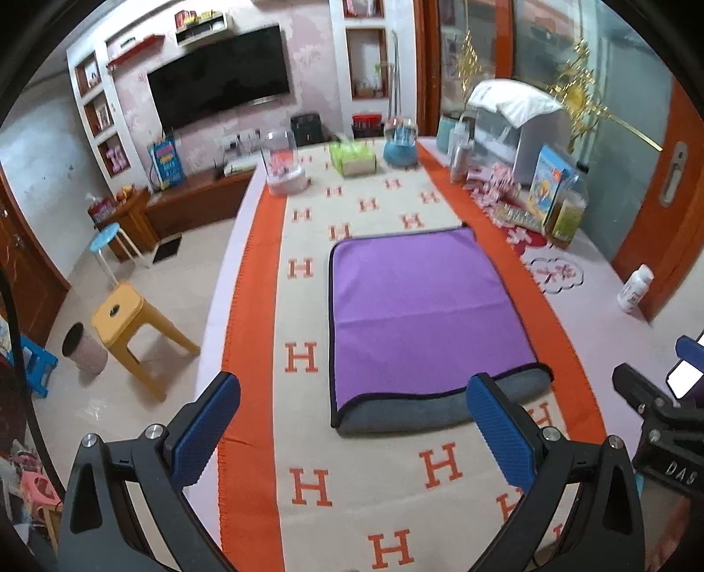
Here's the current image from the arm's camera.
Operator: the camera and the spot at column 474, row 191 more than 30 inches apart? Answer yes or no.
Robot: No
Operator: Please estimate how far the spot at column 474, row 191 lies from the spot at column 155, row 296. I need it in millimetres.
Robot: About 1935 millimetres.
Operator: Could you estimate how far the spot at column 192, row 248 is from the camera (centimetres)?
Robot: Close to 181.4 centimetres.
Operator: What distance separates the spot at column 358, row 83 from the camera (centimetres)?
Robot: About 158.9 centimetres from the camera.
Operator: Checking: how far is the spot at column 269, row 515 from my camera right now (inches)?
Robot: 8.9 inches.
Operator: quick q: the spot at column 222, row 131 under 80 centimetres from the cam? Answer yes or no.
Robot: No
